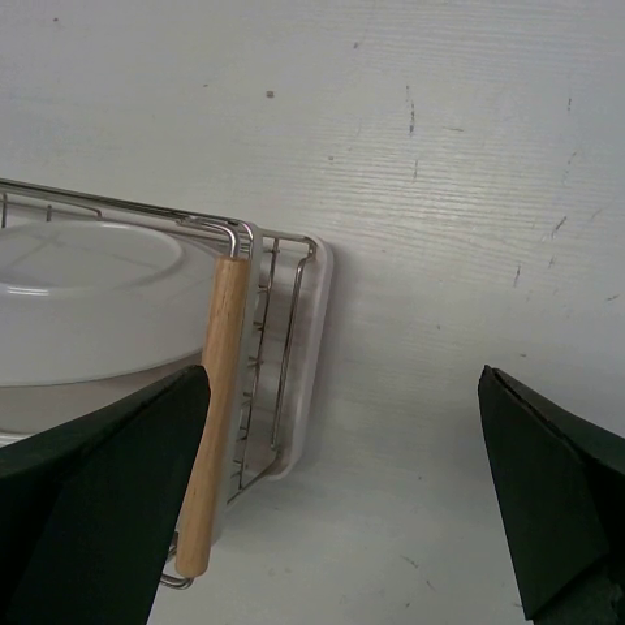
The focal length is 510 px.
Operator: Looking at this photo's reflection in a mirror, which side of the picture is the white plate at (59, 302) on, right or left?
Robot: right
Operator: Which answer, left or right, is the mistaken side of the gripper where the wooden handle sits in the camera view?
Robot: right
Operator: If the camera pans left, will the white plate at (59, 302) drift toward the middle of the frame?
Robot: yes
